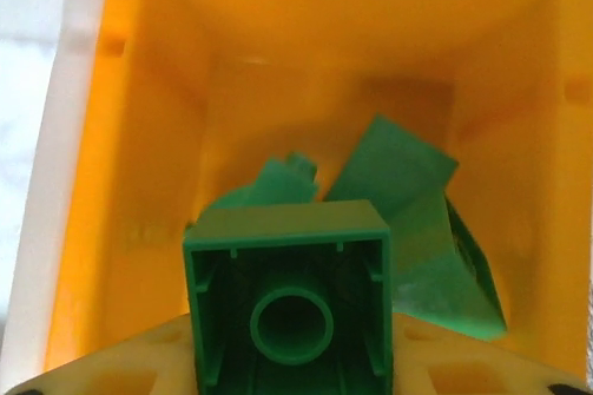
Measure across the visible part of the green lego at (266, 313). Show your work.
Real span ≈ 3.0 cm
Edges: (192, 318), (390, 306)
Apparent span = √((390 - 192)² + (318 - 306)²) = 198 px
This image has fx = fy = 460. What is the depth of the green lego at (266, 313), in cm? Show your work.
Depth = focal length · real span / apparent span = 460 · 3.0 / 198 = 7.0 cm
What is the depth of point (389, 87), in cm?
18.3
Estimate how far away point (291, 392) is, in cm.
7.5
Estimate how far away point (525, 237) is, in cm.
11.5
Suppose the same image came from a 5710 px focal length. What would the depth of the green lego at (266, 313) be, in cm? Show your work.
Depth = focal length · real span / apparent span = 5710 · 3.0 / 198 = 86.5 cm
